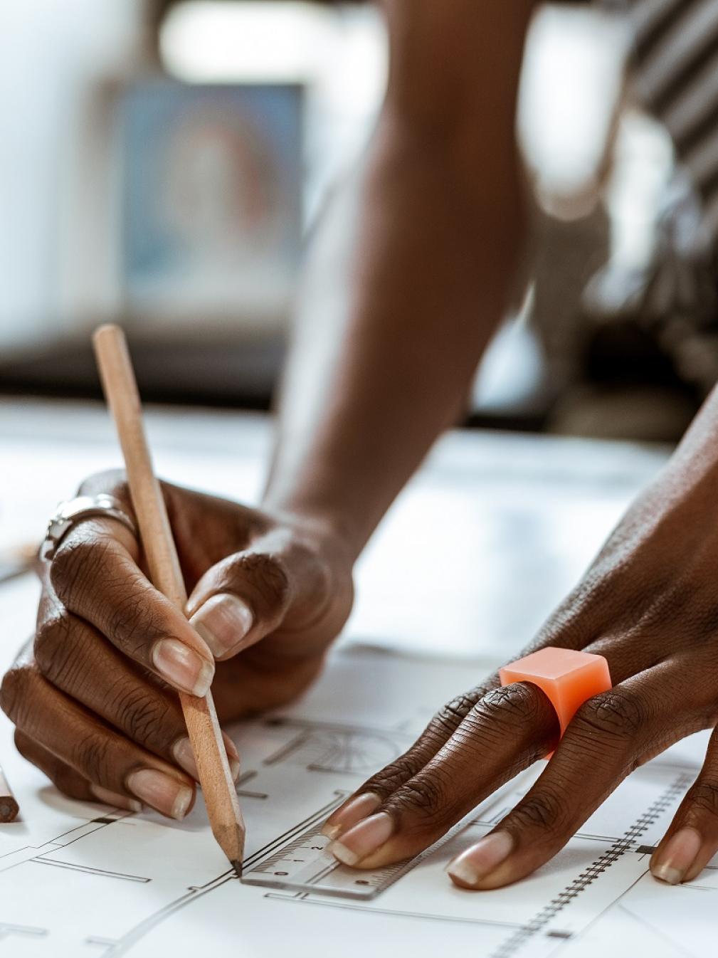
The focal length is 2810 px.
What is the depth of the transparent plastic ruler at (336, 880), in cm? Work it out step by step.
Edges: (243, 882), (524, 780)
Physical size ≈ 7.0 cm
Size in pixels = sqrt((524 - 243)^2 + (882 - 780)^2) = 299 px
Distance from the camera = focal length * physical size / size in pixels = 2810 * 7.0 / 299 = 65.8 cm
